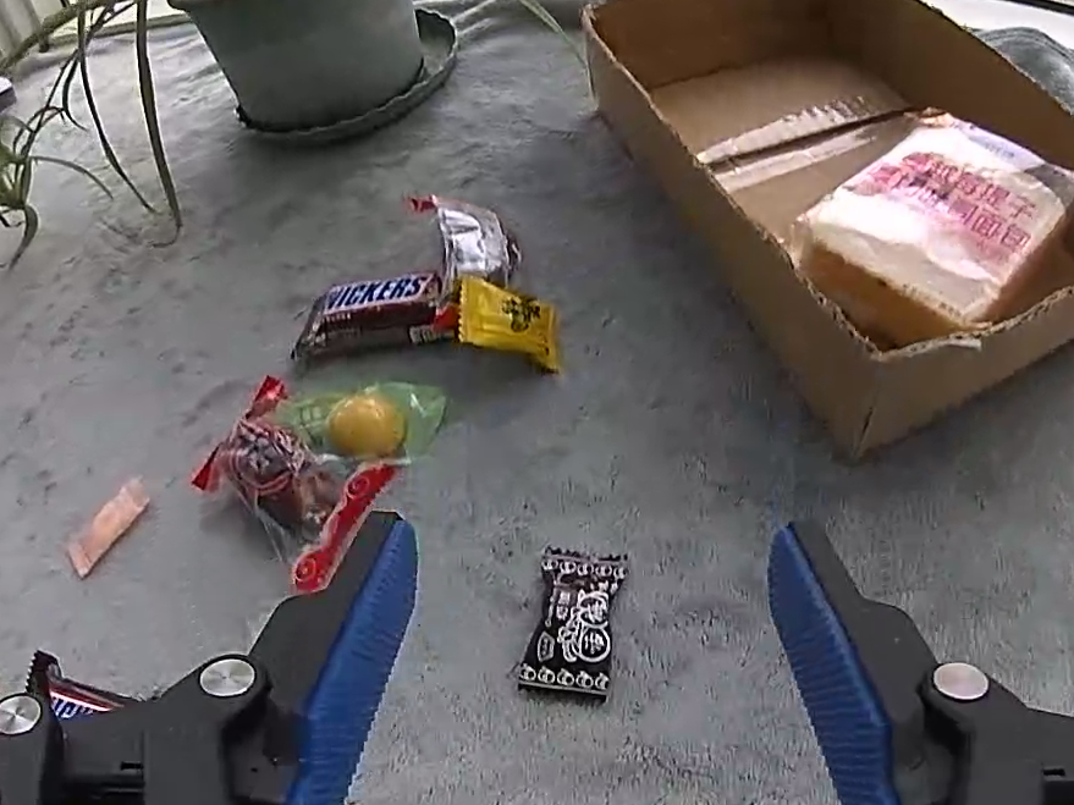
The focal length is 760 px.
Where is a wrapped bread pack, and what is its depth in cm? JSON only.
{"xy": [942, 227], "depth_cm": 26.4}
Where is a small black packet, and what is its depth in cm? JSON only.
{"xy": [572, 619], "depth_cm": 23.2}
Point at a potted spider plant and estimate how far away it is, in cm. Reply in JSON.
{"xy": [312, 18], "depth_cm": 36.1}
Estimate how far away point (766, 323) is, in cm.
28.1
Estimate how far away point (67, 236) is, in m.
0.42
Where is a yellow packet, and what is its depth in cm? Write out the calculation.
Location: (507, 324)
Edge pixels: (449, 304), (559, 339)
Span in the image = sqrt((559 - 449)^2 + (339 - 304)^2) = 115 px
True span ≈ 4.7 cm
Depth = focal length * true span / span in the image = 760 * 4.7 / 115 = 31.1 cm
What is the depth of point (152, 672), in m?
0.23
